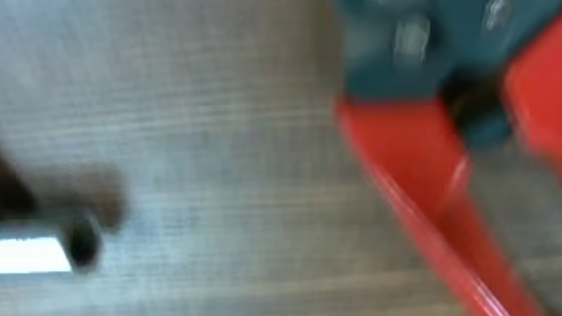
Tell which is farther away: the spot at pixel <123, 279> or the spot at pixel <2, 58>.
The spot at pixel <123, 279> is deeper.
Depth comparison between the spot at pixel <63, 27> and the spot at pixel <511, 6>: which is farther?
I think the spot at pixel <63, 27>.
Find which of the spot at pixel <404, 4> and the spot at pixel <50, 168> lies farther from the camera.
The spot at pixel <50, 168> is more distant.
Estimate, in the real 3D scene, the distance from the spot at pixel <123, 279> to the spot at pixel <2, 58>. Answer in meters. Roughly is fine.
Approximately 0.06 m.
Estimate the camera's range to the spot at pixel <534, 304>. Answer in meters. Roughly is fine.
0.13 m from the camera.
